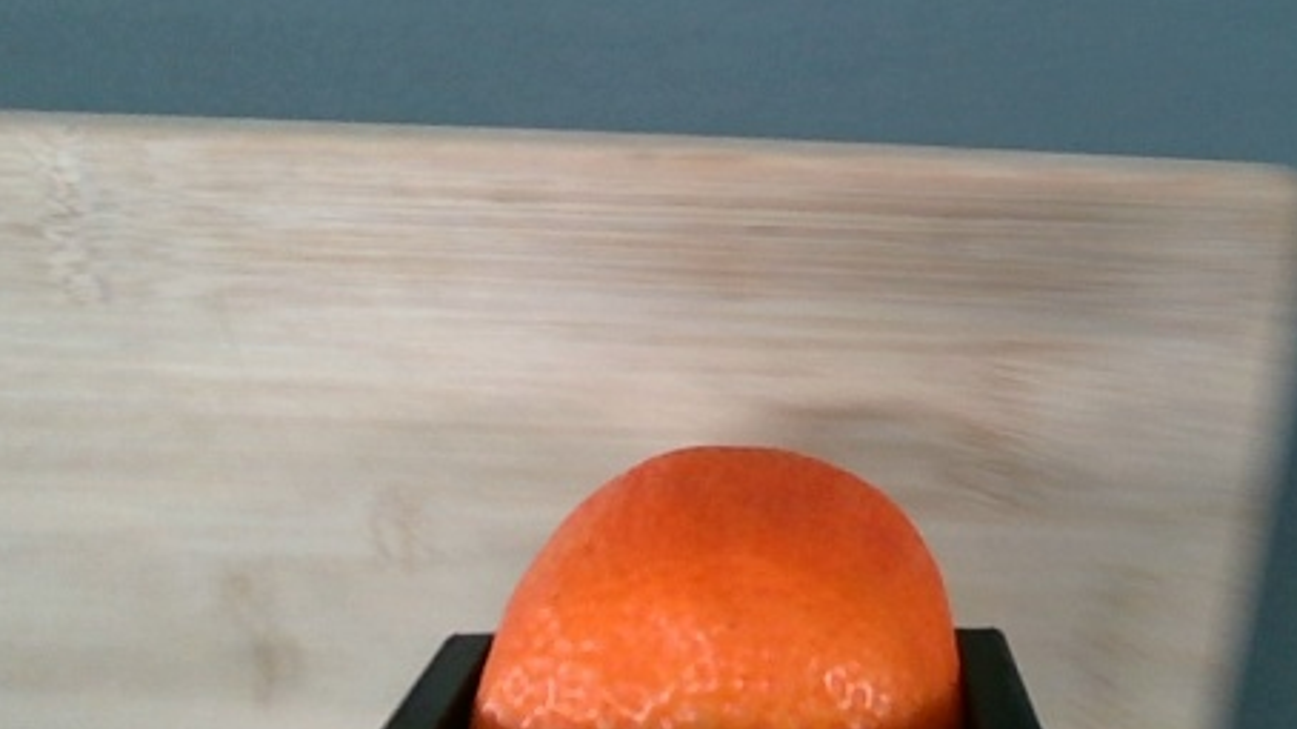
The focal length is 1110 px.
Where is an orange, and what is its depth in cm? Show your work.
Position in the image: (715, 724)
Edge pixels: (475, 714), (958, 714)
Span in pixels = 958 - 475 = 483 px
Physical span ≈ 5.7 cm
Depth = focal length × physical span / span in pixels = 1110 × 5.7 / 483 = 13.1 cm
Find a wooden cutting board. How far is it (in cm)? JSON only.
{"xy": [247, 398], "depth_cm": 22.3}
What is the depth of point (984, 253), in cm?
21.1
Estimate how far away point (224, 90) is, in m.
0.214
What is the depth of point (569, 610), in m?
0.128
